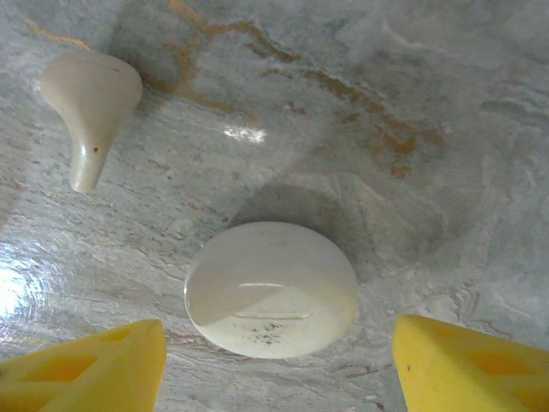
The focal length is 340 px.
Operator: quick check: pixel (93, 149) or pixel (328, 327) closer to cam?
A. pixel (93, 149)
B. pixel (328, 327)
Robot: A
Operator: I need to know if pixel (157, 26) is closer than 150 mm to the camera.
A. No
B. Yes
Robot: B
Operator: Camera distance of pixel (348, 240)?
A. 277 mm
B. 196 mm
C. 98 mm
D. 139 mm
Robot: C
Operator: I'm checking: pixel (178, 41) further than 120 mm from the camera?
A. No
B. Yes
Robot: A
Operator: What's the spatial distance between pixel (157, 26) and pixel (405, 351)?
A. 61 mm
B. 94 mm
Robot: B
Operator: Check whether the distance from the camera to pixel (150, 149) exceeds 100 mm.
A. No
B. Yes
Robot: A
